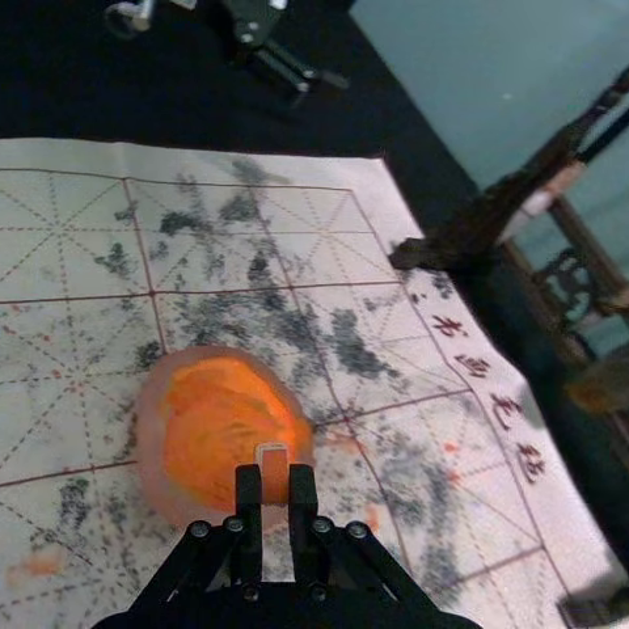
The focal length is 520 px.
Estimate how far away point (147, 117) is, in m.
0.409
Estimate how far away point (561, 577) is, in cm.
29.4
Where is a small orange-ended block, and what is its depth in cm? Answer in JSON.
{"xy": [273, 477], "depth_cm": 15.3}
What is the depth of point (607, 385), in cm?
27.8
